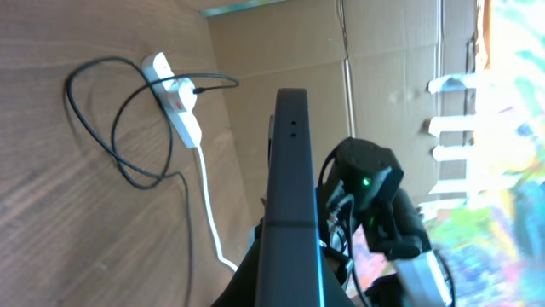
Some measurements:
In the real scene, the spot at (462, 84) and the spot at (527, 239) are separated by 0.722 meters, point to point.
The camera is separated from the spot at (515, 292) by 1.203 meters.
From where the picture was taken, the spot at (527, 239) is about 1.124 meters away.
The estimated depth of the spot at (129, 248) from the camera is 0.381 meters.
